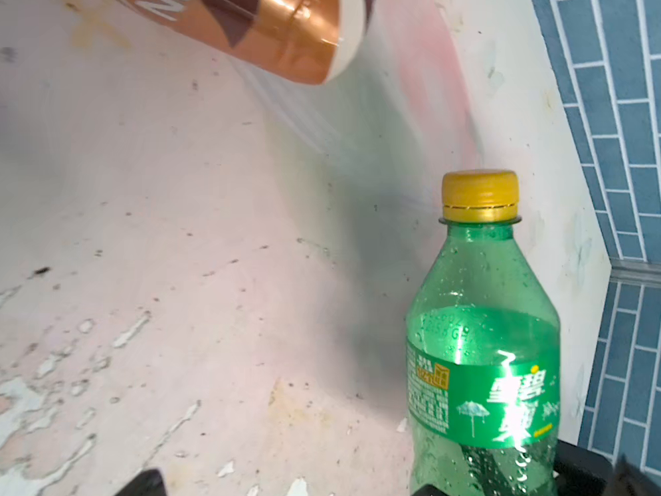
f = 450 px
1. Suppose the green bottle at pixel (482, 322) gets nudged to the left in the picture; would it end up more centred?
yes
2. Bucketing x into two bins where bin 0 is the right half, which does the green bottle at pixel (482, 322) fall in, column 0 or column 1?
column 0
